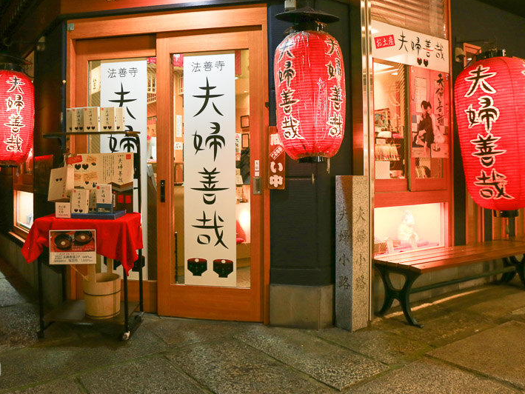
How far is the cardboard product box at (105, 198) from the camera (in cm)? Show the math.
Opposite edges: (104, 184), (104, 212)
Physical size ≈ 33.4 cm
Size in pixels = 212 - 184 = 28 px
Focal length ≈ 380 px
Distance = focal length · physical size / size in pixels = 380 · 33.4 / 28 = 453.3 cm
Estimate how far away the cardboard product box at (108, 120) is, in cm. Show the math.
Opposite edges: (107, 107), (107, 131)
Physical size ≈ 29.8 cm
Size in pixels = 131 - 107 = 24 px
Distance = focal length · physical size / size in pixels = 380 · 29.8 / 24 = 471.8 cm
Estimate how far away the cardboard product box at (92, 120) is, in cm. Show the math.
Opposite edges: (91, 106), (91, 131)
Physical size ≈ 31.2 cm
Size in pixels = 131 - 106 = 25 px
Distance = focal length · physical size / size in pixels = 380 · 31.2 / 25 = 474.2 cm
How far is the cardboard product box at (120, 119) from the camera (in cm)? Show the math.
Opposite edges: (119, 106), (120, 131)
Physical size ≈ 29.9 cm
Size in pixels = √((120 - 119)² + (131 - 106)²) = 25 px
Distance = focal length · physical size / size in pixels = 380 · 29.9 / 25 = 454.5 cm
